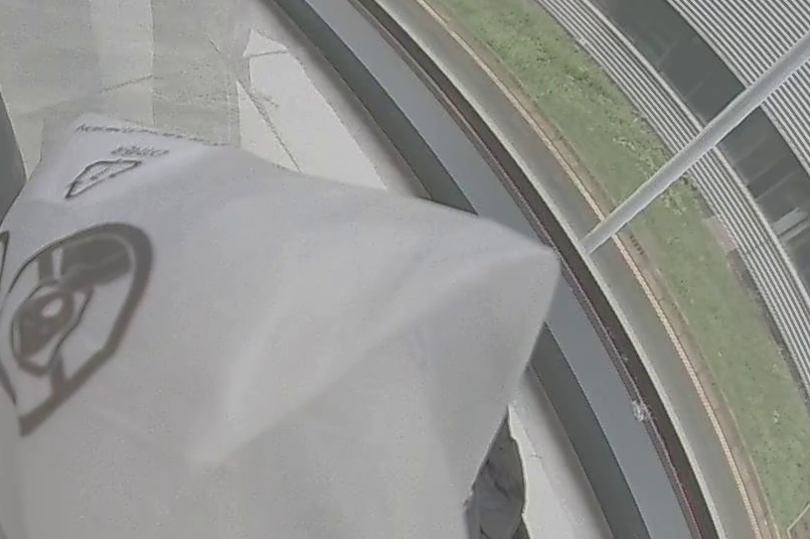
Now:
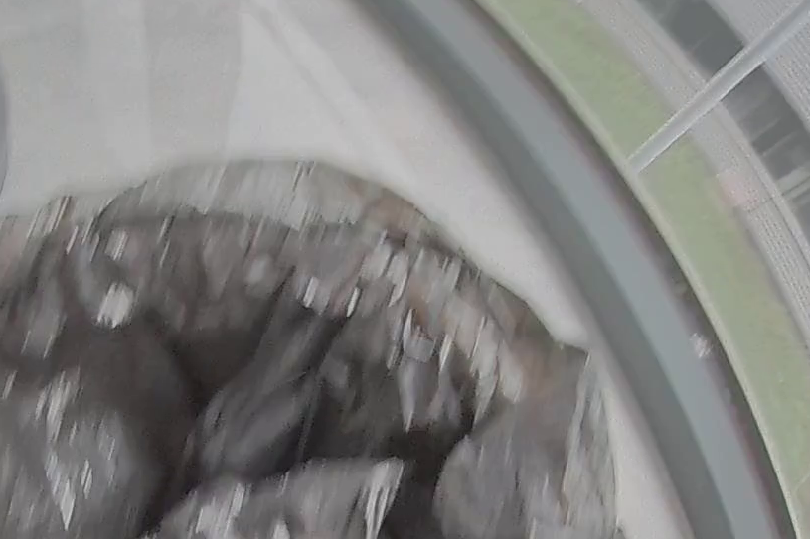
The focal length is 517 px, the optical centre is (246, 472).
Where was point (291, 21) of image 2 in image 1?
[283, 104]
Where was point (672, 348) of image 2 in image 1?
[613, 415]
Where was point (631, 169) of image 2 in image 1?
[585, 247]
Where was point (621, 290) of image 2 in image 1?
[566, 361]
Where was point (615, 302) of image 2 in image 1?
[561, 372]
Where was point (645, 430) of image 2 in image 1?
[587, 486]
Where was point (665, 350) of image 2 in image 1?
[605, 416]
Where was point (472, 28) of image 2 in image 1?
[447, 113]
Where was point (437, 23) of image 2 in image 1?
[414, 109]
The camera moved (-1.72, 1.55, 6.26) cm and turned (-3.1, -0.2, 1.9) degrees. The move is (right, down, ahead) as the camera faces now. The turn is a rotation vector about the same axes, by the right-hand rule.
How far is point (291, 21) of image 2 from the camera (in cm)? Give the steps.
Match in image 1: (283, 104)
Lens distortion: too large to triangulate
Depth ≈ 41.9 cm
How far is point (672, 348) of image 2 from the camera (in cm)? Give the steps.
Match in image 1: (613, 415)
Lens distortion: too large to triangulate
Depth ≈ 35.3 cm
